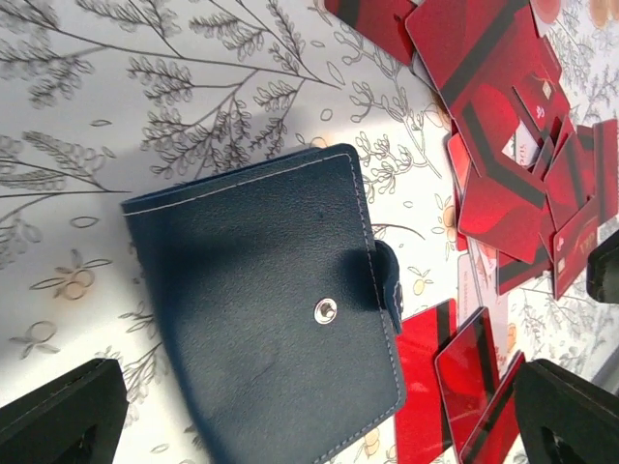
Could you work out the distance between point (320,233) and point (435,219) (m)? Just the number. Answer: 0.097
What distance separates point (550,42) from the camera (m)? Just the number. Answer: 0.273
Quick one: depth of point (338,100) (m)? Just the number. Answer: 0.167
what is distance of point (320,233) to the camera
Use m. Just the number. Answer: 0.136
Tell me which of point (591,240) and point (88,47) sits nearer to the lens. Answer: point (88,47)
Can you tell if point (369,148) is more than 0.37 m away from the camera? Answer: No
